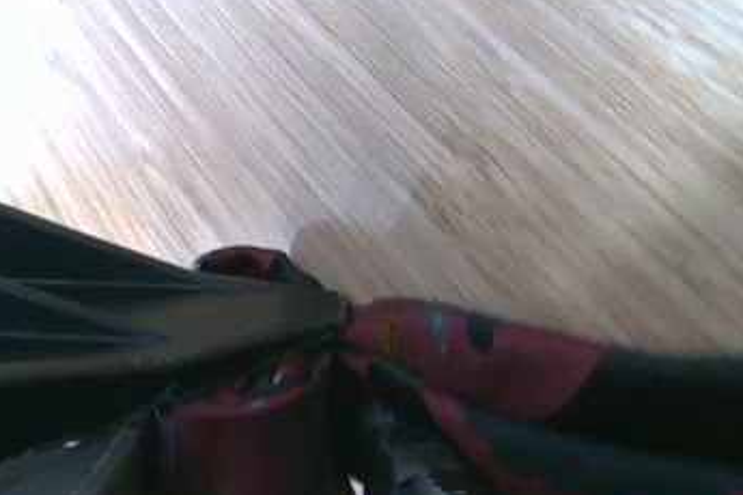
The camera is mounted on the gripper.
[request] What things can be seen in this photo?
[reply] A dark gripper finger, dark red and black patterned fabric, and a light wood-grain surface.
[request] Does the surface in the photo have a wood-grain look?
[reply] Yes, it does
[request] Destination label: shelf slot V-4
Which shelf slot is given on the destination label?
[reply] V-4
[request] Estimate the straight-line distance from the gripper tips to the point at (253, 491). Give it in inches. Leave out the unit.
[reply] 0.9
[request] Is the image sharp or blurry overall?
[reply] Somewhat blurry
